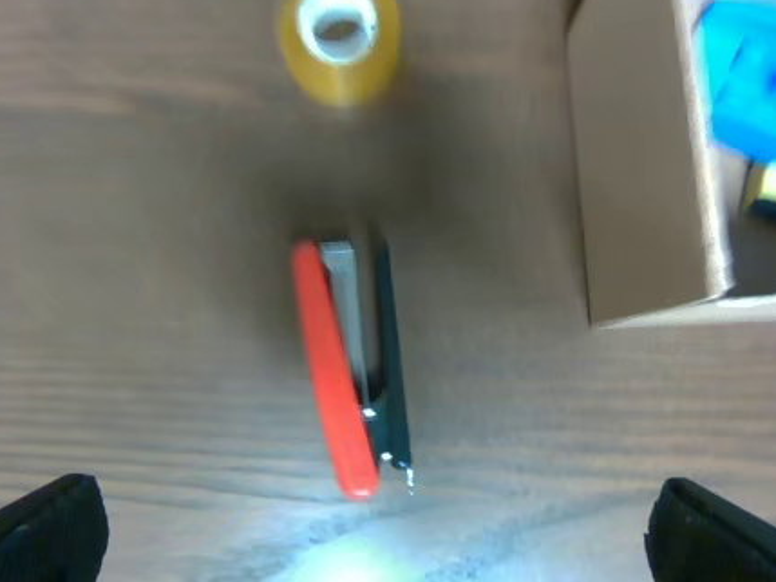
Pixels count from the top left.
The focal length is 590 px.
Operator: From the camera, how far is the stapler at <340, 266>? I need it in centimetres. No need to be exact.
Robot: ~24 centimetres.
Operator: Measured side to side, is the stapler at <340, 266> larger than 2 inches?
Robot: No.
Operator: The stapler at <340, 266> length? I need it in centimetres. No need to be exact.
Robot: ~10 centimetres.
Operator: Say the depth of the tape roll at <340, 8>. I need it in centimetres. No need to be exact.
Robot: ~25 centimetres.
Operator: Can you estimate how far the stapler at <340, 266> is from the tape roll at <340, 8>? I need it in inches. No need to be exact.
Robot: ~4 inches.
